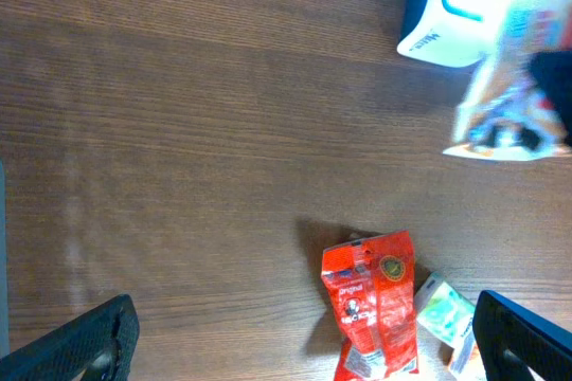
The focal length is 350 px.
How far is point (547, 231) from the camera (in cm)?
43.5
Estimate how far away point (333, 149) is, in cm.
35.7
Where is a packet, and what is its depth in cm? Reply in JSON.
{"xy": [367, 265], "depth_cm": 34.7}
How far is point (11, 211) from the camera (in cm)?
29.5
